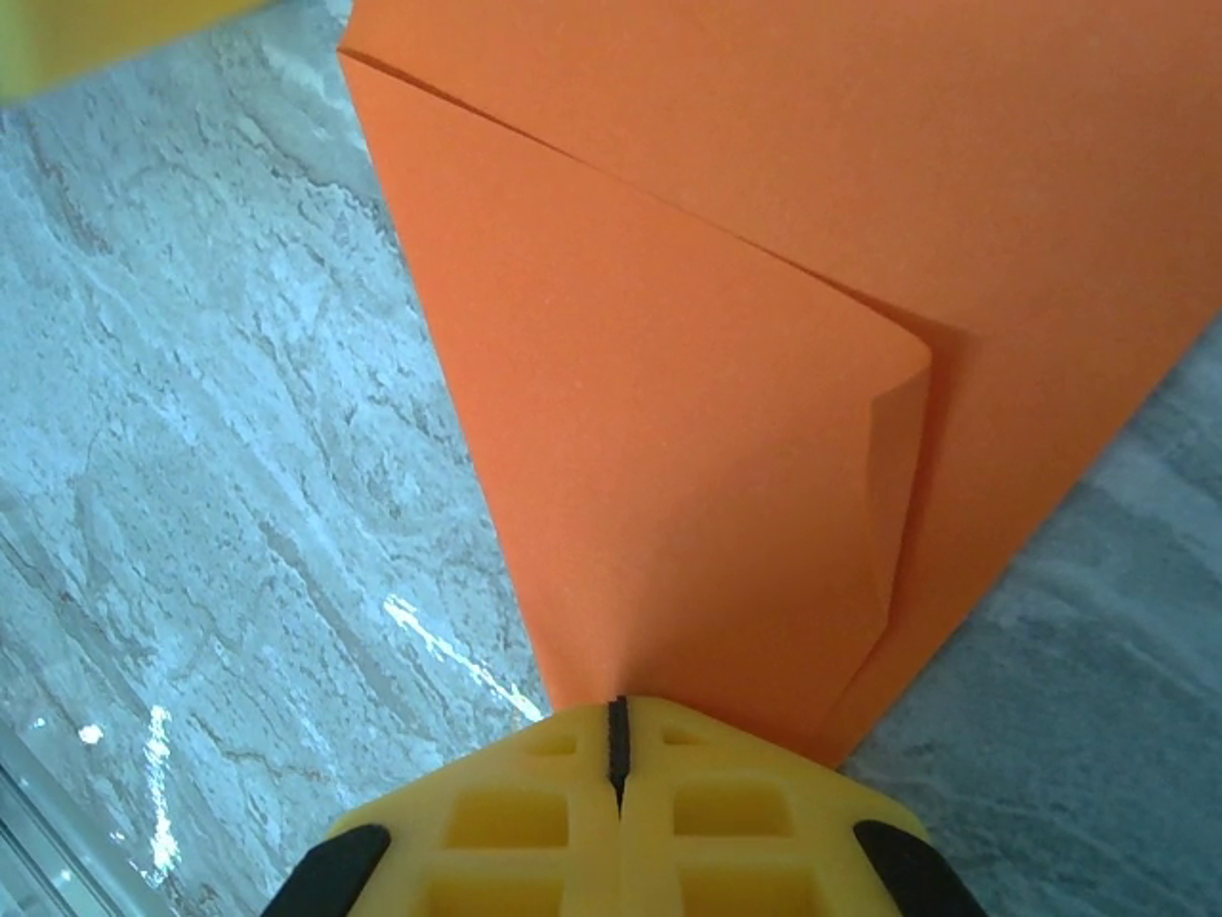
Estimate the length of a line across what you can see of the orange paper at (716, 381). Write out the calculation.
Actual size ≈ 7.4 cm
Opposite edges: (449, 381), (1156, 381)
Apparent size = 1156 - 449 = 707 px
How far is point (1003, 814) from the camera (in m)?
0.073
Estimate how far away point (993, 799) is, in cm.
7.3
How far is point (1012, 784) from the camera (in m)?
0.071
